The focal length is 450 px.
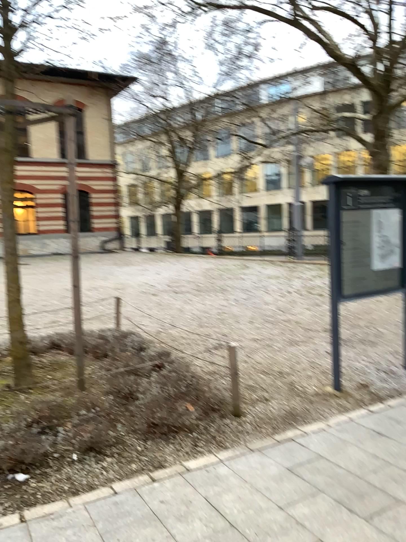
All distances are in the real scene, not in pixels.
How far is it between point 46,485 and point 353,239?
10.5ft

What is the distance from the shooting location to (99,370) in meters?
4.15

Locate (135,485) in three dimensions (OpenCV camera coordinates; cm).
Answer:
(-40, 130, 266)

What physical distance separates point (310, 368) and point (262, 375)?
1.74ft

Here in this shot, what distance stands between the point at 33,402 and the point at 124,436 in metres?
0.81

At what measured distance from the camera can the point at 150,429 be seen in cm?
337

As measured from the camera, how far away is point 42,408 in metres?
3.39

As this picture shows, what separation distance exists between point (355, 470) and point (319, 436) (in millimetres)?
475

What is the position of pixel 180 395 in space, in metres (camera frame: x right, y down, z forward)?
(-0.19, 1.11, 3.81)

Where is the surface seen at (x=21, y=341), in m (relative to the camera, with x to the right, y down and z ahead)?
(-1.65, 0.69, 4.08)

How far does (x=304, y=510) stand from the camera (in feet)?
7.77

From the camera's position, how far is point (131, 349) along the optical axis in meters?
4.72

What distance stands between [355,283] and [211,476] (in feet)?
7.59

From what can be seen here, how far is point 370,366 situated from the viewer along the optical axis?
4.69 metres

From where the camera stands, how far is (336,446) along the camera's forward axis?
121 inches

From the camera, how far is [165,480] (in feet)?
8.85

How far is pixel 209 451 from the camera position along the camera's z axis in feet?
10.1
